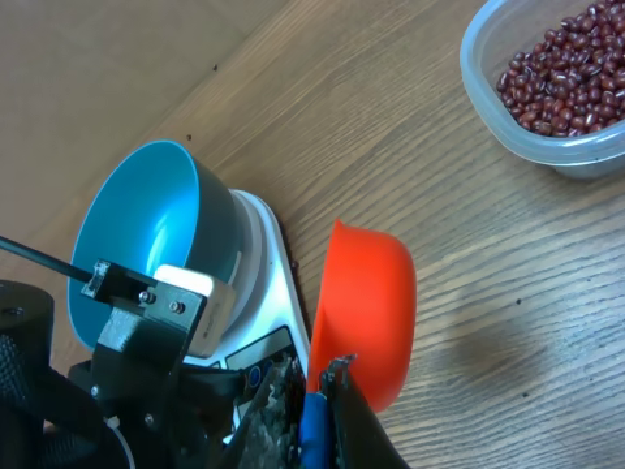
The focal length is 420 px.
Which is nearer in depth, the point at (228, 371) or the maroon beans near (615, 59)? maroon beans near (615, 59)
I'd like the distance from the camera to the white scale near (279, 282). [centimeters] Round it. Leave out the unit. 33
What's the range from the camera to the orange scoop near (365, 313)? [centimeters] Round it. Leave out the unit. 12
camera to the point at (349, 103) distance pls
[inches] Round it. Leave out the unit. 15
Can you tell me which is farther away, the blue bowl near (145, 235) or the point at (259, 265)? blue bowl near (145, 235)
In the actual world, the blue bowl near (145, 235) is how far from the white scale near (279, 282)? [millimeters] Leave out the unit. 153
